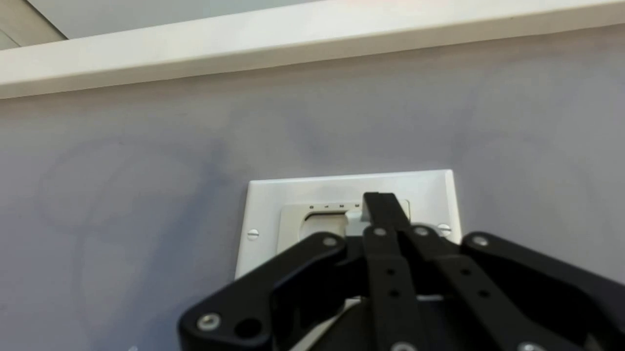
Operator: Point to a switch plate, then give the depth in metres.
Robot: x=278, y=191, 0.202 m
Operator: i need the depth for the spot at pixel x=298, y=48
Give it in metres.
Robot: Approx. 0.234 m
